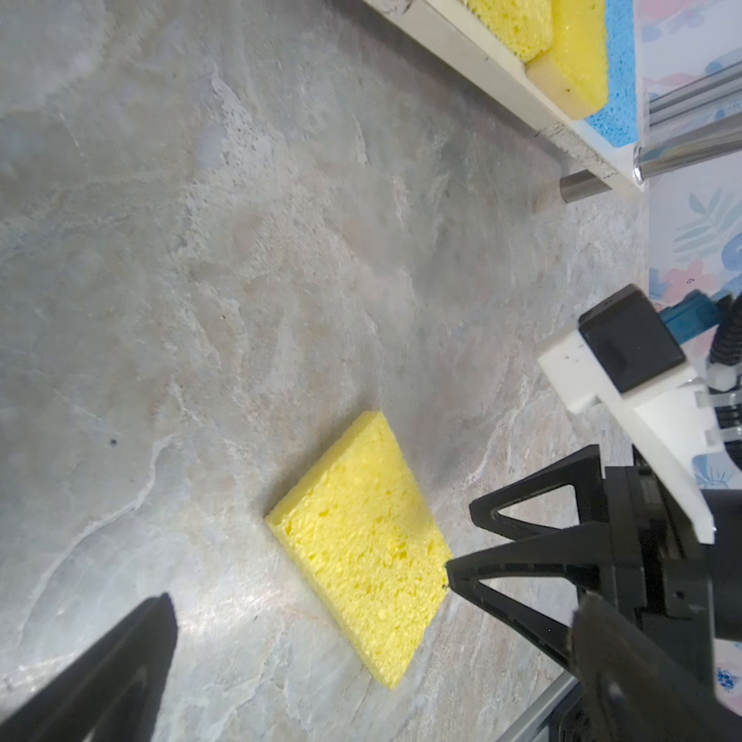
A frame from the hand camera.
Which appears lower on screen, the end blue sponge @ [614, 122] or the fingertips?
the fingertips
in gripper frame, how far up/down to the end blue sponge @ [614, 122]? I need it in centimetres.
up by 10.9
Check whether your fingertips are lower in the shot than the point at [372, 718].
no
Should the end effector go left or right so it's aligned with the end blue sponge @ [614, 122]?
right
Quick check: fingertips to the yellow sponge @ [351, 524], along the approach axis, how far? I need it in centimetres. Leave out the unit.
9.5
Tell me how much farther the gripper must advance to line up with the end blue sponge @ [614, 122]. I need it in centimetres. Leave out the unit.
27.3
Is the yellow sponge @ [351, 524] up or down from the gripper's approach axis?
down
